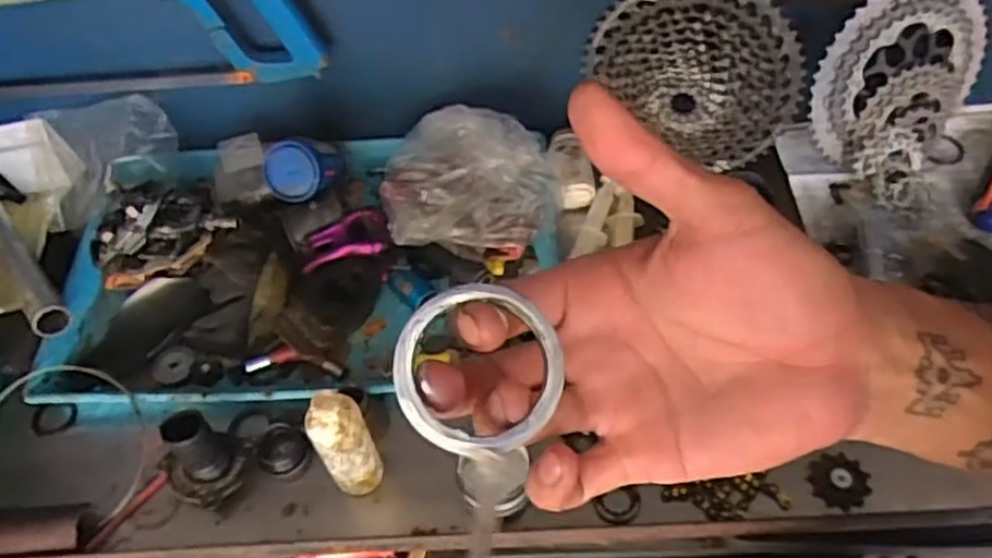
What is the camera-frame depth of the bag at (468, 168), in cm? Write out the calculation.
Edge pixels: (380, 186), (557, 185)
Actual span across the line of sight ≈ 16.4 cm
Apparent span = sqrt((557 - 380)^2 + (186 - 185)^2) = 177 px
Focal length ≈ 770 px
Depth = focal length * actual span / apparent span = 770 * 16.4 / 177 = 71.3 cm
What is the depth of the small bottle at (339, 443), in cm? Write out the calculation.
Edge pixels: (320, 391), (364, 495)
Actual span across the line of sight ≈ 8.2 cm
Apparent span = sqrt((364 - 320)^2 + (495 - 391)^2) = 113 px
Depth = focal length * actual span / apparent span = 770 * 8.2 / 113 = 55.9 cm
